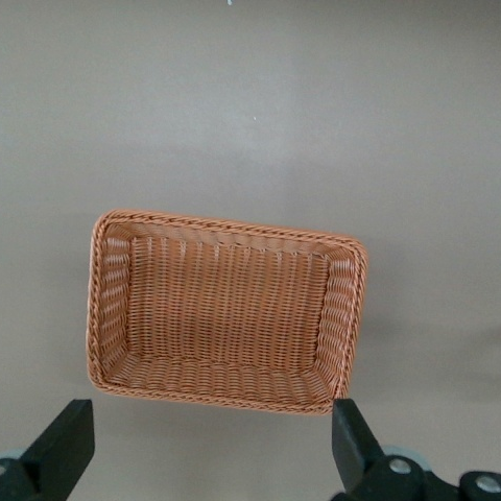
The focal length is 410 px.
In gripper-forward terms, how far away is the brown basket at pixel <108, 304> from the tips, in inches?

14.3 inches

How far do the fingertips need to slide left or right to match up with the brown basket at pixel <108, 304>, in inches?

left by 6.4 inches

